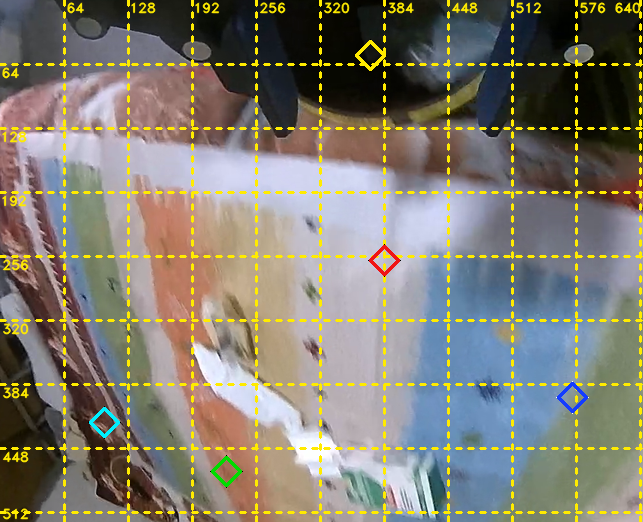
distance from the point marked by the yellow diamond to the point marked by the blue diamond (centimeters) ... 41
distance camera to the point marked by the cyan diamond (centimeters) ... 92
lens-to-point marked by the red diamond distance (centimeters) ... 26
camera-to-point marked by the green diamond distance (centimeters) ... 58
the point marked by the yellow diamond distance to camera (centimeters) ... 41
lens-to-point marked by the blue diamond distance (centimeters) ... 23
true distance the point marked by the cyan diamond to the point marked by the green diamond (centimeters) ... 58
